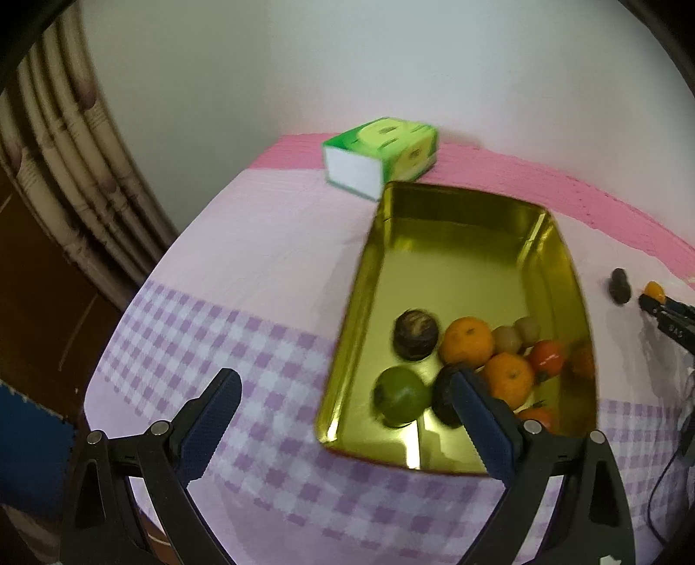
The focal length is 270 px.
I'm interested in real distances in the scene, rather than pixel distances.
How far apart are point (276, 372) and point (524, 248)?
10.59 inches

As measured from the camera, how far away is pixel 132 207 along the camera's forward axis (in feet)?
2.380

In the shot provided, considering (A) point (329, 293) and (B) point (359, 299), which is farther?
(A) point (329, 293)

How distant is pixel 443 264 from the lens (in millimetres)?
235

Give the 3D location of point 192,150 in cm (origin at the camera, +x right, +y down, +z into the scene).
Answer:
(-42.4, -40.0, 57.5)

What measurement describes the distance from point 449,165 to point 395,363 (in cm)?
31.3

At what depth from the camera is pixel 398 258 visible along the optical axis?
245 millimetres

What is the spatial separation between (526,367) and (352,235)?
0.203m

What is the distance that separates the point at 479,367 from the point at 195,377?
0.737 ft

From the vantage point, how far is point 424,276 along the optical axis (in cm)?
23.0

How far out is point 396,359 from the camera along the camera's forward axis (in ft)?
0.625

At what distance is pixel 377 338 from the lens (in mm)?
201

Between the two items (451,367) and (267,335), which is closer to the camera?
(451,367)

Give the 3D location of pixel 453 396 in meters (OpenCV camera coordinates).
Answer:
(0.047, 0.045, 0.105)

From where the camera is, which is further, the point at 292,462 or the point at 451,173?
the point at 451,173

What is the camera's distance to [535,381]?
0.152 metres

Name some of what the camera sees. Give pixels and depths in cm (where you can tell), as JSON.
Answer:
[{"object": "curtain", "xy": [64, 183]}, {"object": "gold tin tray", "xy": [460, 243], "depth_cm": 24.7}, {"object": "green tissue box", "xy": [382, 157], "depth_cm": 25.5}]

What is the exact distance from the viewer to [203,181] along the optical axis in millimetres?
667
